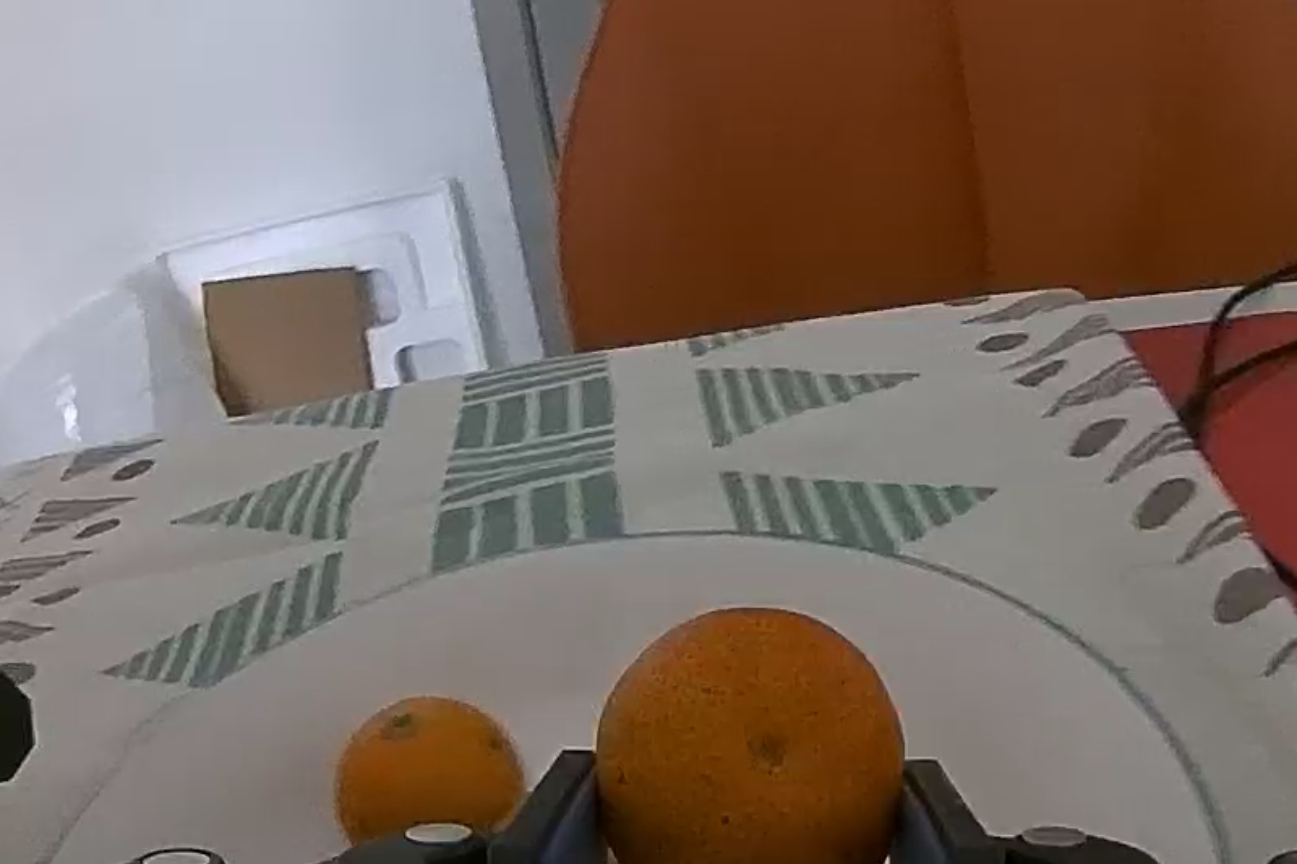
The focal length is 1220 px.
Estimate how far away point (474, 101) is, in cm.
155.9
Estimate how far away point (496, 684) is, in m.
0.252
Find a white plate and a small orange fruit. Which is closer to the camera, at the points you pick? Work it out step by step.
White plate: at (1041, 735), depth ≈ 20.8 cm
Small orange fruit: at (753, 735), depth ≈ 11.8 cm
Comparison: 11.8 < 20.8
Closer: small orange fruit
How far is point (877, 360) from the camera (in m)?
0.424
